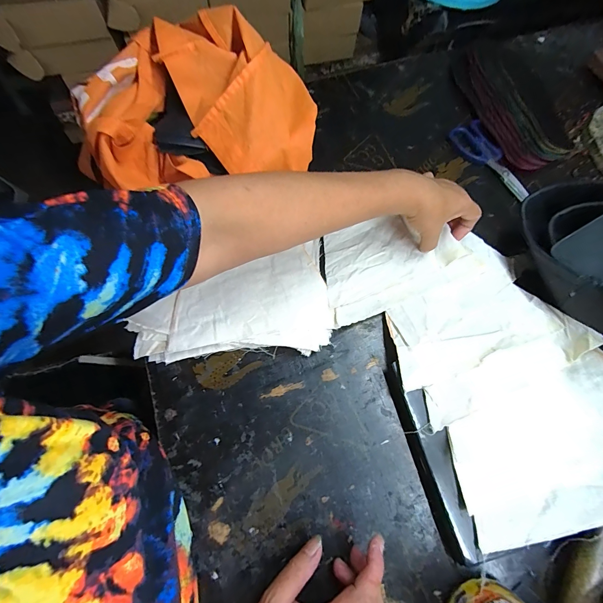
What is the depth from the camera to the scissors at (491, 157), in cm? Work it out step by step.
Edges: (463, 123), (520, 202)
Physical size parallel to the image plane ~ 15.2 cm
Apparent size = sqrt((520 - 463)**2 + (202 - 123)**2) = 97 px
Focal length ~ 310 px
Distance = focal length * physical size / apparent size = 310 * 15.2 / 97 = 48.6 cm
